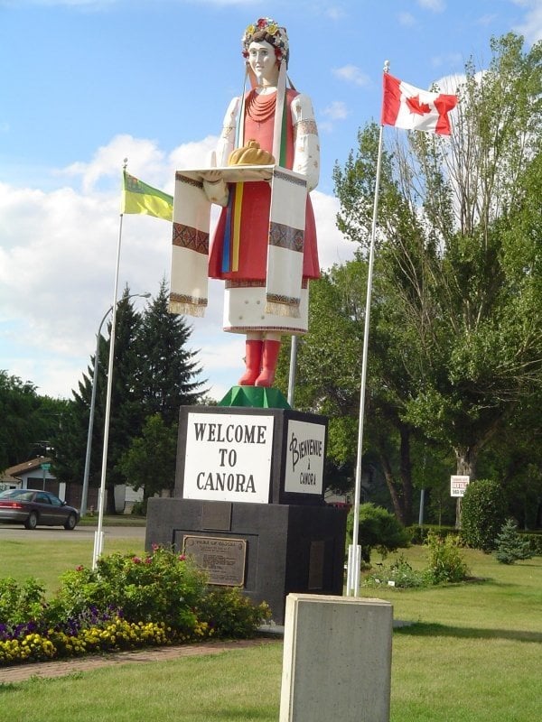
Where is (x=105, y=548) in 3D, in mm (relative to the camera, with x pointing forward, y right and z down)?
(24641, -3739, 4228)

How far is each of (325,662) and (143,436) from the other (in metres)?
50.6

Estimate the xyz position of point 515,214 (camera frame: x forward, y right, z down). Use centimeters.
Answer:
(3384, 757, -455)

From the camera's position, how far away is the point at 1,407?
69562 millimetres

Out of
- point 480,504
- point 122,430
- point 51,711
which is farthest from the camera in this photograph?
point 122,430

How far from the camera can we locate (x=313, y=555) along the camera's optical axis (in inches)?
499

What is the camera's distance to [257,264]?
1325 centimetres

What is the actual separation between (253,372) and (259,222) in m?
1.83

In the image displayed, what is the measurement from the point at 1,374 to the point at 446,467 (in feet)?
120

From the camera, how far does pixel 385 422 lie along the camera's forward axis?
4572 cm

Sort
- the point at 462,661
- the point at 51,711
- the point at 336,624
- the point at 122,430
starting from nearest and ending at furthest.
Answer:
the point at 336,624, the point at 51,711, the point at 462,661, the point at 122,430

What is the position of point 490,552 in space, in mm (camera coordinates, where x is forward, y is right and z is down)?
(31641, 6345, 5560)

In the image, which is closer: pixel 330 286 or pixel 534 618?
pixel 534 618

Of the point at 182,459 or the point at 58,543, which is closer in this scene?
the point at 182,459

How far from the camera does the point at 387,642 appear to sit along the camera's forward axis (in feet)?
19.1

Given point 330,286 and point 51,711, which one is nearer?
point 51,711

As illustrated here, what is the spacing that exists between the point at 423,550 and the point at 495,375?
6.34 metres

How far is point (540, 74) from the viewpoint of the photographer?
35.5 m

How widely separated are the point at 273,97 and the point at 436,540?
40.4ft

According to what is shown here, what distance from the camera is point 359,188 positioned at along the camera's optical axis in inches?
1475

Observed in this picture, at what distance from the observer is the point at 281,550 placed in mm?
12148

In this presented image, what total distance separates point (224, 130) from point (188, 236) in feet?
4.81

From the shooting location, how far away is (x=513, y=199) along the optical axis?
34.7 metres
